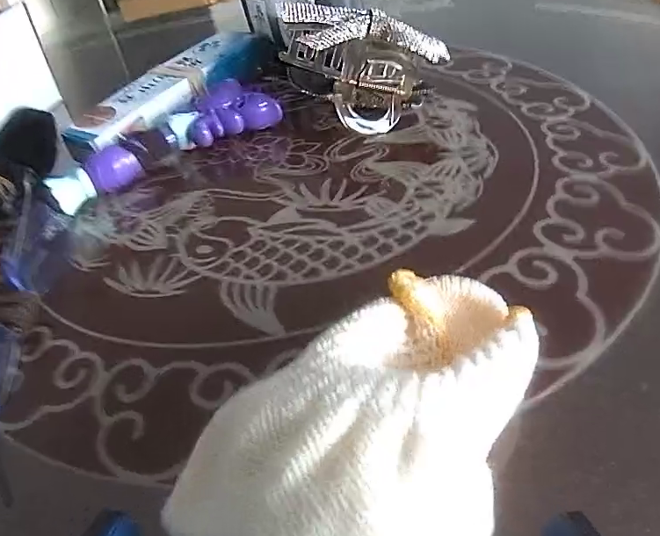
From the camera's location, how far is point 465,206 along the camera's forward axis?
19.4cm

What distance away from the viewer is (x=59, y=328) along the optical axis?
7.21 inches

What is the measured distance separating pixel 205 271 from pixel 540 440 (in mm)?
125

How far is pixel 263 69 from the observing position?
33.2cm

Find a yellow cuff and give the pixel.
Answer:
(424, 316)

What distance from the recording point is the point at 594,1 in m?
0.404

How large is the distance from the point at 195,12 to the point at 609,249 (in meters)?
0.511

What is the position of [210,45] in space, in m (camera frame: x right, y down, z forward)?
(-0.075, -0.146, 0.323)

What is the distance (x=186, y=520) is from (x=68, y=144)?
0.254 metres

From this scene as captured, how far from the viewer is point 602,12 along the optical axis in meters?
0.376

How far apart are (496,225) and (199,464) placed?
0.134m

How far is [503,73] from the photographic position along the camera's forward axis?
283 mm

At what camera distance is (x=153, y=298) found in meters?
0.184

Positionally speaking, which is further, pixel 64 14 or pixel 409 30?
pixel 64 14

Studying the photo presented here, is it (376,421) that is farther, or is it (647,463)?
(647,463)

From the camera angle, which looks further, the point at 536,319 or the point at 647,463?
the point at 536,319

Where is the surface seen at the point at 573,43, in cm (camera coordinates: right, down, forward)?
(15.9, -15.8, 31.8)

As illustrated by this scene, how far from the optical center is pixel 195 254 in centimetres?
19.9
